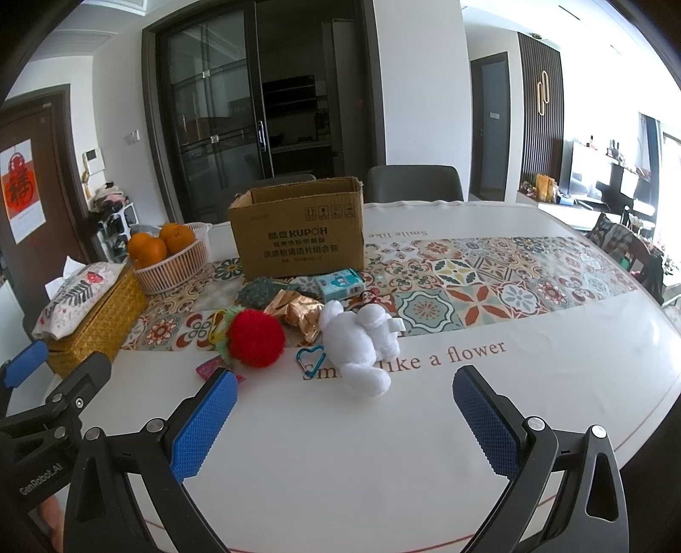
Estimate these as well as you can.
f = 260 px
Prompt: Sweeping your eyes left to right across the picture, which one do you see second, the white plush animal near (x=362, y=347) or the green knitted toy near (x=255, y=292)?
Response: The white plush animal.

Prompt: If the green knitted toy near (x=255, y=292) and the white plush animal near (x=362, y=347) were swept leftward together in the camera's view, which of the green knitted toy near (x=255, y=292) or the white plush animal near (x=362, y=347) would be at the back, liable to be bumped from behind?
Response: The white plush animal.

